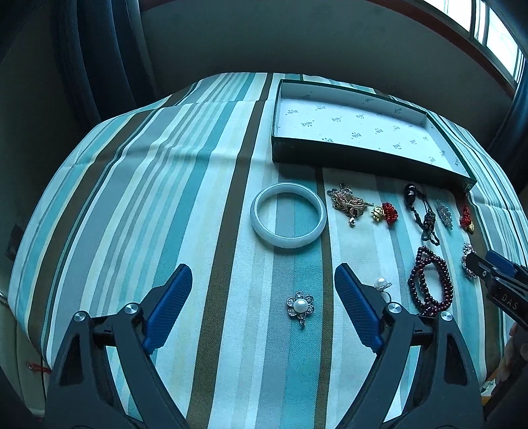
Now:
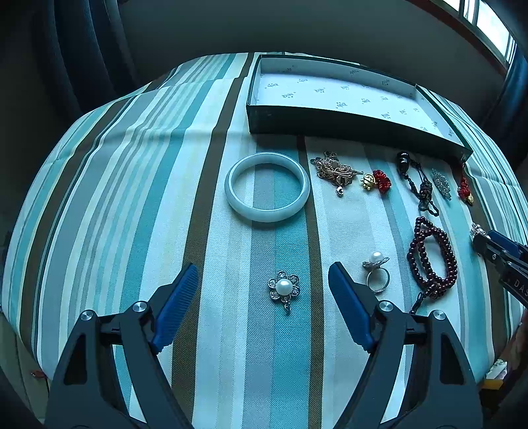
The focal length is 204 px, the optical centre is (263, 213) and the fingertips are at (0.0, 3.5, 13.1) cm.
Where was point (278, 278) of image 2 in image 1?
[295, 298]
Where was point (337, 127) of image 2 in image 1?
[352, 160]
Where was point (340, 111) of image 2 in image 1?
[355, 146]
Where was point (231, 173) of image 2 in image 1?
[257, 201]
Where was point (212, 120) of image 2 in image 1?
[236, 145]
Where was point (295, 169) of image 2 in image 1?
[314, 200]
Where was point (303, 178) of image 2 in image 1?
[321, 209]
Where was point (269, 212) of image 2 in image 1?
[289, 239]
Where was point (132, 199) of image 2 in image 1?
[159, 215]
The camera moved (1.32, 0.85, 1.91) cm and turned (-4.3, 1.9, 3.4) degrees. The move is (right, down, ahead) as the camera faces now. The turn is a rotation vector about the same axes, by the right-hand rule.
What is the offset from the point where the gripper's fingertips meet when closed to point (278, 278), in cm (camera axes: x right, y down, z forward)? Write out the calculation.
In image 1: (295, 298)
Lens distortion: too large to triangulate
Depth by eye ≈ 12.8 cm
Right of the camera = (x - centre x) · depth / focal length = (278 - 263) · 12.8 / 204 = 0.9 cm
Down from the camera = (y - centre y) · depth / focal length = (278 - 213) · 12.8 / 204 = 4.1 cm
Offset = (right, down, depth) - fingertips = (0.9, 4.1, 12.8) - (0.0, 3.5, 13.1) = (0.9, 0.6, -0.3) cm
Would closing now pinch that exact spot? yes
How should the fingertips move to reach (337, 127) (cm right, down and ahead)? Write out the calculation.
In image 1: (352, 160)
Lens distortion: too large to triangulate
Depth by eye ≈ 18.7 cm
Right of the camera ≈ 7.7 cm
Down from the camera ≈ -9.0 cm
Offset = (right, down, depth) - fingertips = (7.7, -9.0, 18.7) - (0.0, 3.5, 13.1) = (7.7, -12.5, 5.6) cm
Would closing now pinch that exact spot? no
